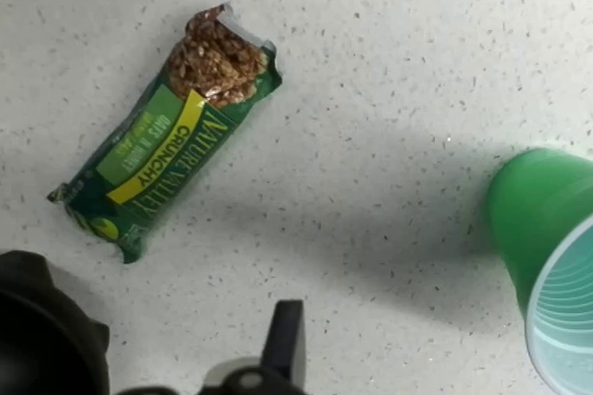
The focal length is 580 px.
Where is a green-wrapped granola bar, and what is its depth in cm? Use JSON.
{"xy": [217, 75], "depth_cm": 25.8}
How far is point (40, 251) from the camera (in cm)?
31.2
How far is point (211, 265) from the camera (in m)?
0.321
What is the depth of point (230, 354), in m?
0.345
